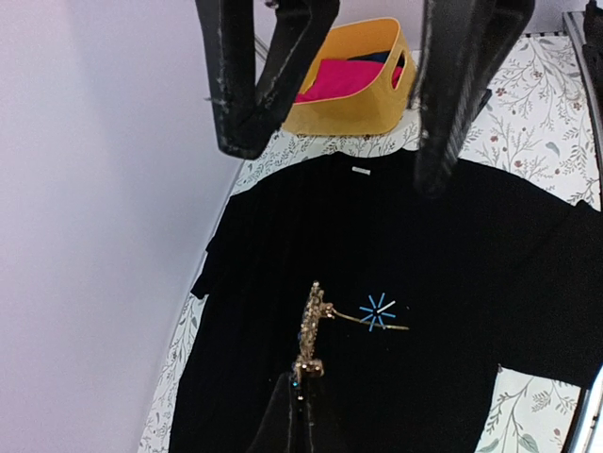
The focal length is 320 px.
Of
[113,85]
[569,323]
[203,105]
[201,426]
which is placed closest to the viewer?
[569,323]

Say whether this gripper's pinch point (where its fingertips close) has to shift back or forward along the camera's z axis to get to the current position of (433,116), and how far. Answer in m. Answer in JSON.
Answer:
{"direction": "back", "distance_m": 0.045}

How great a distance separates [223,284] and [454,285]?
1.377 feet

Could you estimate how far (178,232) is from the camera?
2.202 feet

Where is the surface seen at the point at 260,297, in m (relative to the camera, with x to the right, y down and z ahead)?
(-0.065, 0.127, 0.532)

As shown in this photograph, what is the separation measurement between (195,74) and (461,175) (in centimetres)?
60.5

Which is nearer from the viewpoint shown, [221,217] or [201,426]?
[201,426]

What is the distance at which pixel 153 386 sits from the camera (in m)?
0.620

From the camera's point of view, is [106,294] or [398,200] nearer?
[398,200]

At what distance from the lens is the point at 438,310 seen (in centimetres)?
35.2

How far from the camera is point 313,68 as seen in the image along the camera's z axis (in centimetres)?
67.9

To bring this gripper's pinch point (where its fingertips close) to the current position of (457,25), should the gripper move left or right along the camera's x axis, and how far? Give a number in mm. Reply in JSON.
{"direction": "right", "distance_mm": 26}

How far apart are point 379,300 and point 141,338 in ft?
1.668

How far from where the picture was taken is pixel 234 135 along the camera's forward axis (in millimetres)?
83

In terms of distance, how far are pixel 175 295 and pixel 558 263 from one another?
2.294 ft

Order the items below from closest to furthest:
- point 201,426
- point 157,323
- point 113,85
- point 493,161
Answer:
1. point 493,161
2. point 201,426
3. point 113,85
4. point 157,323

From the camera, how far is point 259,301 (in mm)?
530

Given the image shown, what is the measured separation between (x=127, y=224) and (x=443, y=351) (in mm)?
590

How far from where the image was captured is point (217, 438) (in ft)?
1.488

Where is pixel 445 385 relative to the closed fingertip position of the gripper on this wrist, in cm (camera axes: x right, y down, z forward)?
(16.6, 13.3, 21.3)

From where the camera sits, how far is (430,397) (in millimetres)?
311

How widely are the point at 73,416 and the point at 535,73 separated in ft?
3.538

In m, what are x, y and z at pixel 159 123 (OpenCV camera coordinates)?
(-0.296, -0.211, 0.619)

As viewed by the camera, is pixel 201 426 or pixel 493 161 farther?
pixel 201 426

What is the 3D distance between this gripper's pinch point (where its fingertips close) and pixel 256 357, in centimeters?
42.7

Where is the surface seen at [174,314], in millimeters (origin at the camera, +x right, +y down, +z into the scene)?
(-279, 207, 667)

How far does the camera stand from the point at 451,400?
0.966 ft
